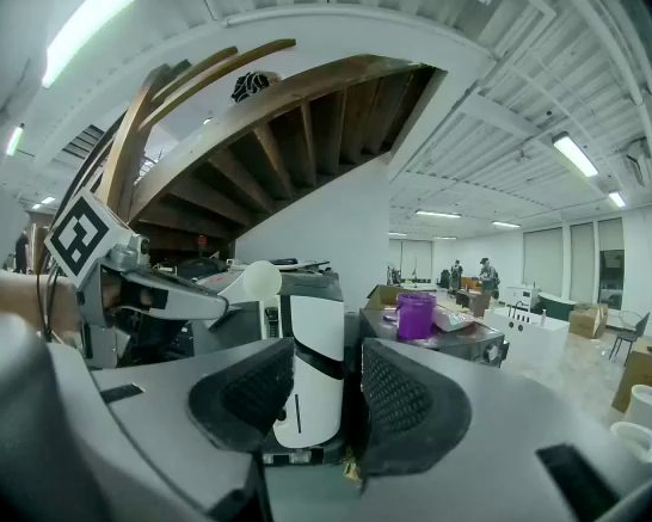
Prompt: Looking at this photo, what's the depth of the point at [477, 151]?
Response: I'd say 172 centimetres.

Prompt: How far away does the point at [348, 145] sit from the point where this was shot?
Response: About 157 centimetres.

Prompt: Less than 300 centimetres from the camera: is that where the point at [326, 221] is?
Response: yes

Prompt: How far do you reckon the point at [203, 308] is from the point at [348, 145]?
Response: About 187 centimetres apart.

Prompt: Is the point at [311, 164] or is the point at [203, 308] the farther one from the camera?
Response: The point at [311, 164], by depth.

